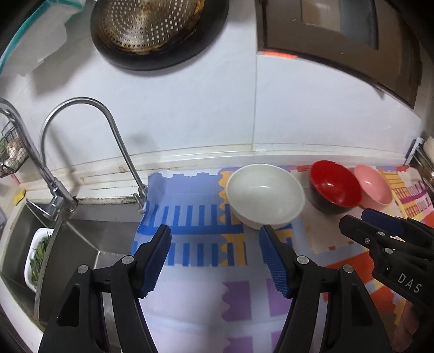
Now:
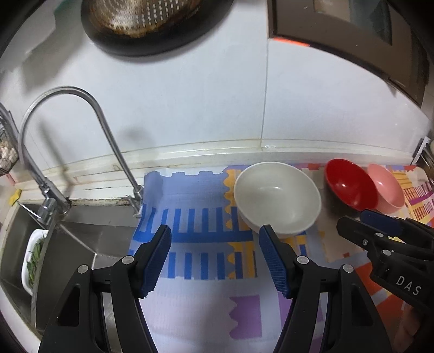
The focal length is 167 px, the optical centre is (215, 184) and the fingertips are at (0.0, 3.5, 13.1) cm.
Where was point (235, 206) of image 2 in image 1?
[228, 203]
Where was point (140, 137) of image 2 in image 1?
[144, 142]
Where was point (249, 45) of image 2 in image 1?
[240, 59]
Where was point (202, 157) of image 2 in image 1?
[200, 160]
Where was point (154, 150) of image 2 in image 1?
[156, 154]
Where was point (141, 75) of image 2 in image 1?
[145, 87]
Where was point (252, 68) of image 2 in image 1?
[243, 80]
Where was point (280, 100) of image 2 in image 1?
[269, 108]
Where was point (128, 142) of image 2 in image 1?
[134, 146]
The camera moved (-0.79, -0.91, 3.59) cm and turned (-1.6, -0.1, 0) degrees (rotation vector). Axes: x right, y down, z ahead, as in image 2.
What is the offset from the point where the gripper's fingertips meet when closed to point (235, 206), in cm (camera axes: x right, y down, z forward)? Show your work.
Same point in image 1: (228, 203)
Lens distortion: small
Without the rotation = (228, 203) rotated by (1.6, 0.1, 0) degrees = (228, 198)
Shift in y = 198 - 206 = -8 px, too small to triangulate
Depth ≈ 26.8 cm
Right of the camera = (x - centre x) * depth / focal length = (235 - 215) * 26.8 / 167 = 3.2 cm
Down from the camera = (y - centre y) * depth / focal length = (206 - 184) * 26.8 / 167 = 3.5 cm
From the fingertips = (right, down, depth) - fingertips = (3.2, 3.5, 26.8) - (0.0, 3.5, 13.1) = (3.2, 0.0, 13.7) cm
Would closing now pinch that exact spot? no
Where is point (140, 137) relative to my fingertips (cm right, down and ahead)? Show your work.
Same point in image 1: (144, 142)
Lens distortion: too large to triangulate
Depth ≈ 28.1 cm
Right of the camera ≈ -14.0 cm
Down from the camera ≈ -8.7 cm
From the fingertips = (right, down, depth) - fingertips = (-14.0, -8.7, 28.1) - (0.0, 3.5, 13.1) = (-14.0, -12.2, 15.0) cm
Would closing now pinch that exact spot? no
